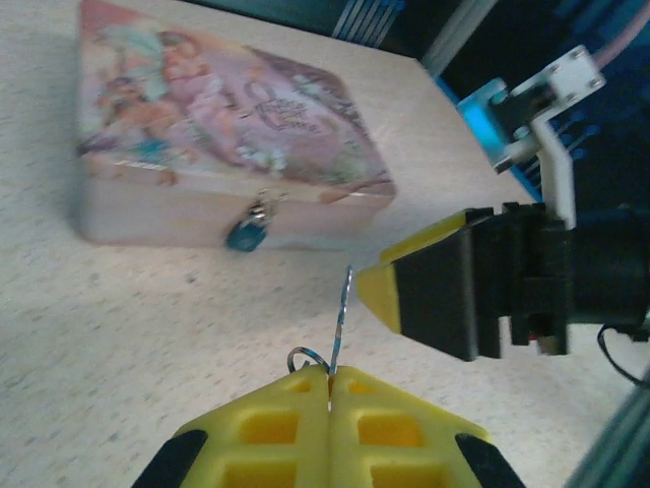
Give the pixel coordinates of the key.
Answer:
(340, 315)

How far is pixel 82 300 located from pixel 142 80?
155mm

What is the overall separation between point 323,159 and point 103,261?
181 mm

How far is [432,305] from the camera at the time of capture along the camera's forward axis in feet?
0.59

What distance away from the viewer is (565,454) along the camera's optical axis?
0.38m

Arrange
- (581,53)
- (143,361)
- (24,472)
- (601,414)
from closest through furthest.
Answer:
1. (581,53)
2. (24,472)
3. (143,361)
4. (601,414)

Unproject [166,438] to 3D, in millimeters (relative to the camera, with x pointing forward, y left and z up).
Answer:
(232, 94, -115)

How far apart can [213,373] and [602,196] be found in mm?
723

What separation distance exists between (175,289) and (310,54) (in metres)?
0.48

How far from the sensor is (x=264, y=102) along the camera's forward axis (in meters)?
0.33

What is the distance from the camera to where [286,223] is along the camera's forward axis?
12.71 inches

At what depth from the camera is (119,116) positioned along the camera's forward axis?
0.24m

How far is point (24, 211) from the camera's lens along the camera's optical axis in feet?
0.89

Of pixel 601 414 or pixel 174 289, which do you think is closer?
pixel 174 289

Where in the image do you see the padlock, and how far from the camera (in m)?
(246,234), 0.304 m

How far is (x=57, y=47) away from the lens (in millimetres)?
376

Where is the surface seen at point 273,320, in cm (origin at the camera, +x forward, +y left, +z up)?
(31.3, 4.1, -6.1)

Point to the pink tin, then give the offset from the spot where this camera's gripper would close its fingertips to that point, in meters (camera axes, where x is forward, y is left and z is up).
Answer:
[223, 131], offset (0.193, 0.074, 0.115)

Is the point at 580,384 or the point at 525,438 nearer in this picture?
the point at 525,438

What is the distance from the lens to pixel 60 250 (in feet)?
0.87
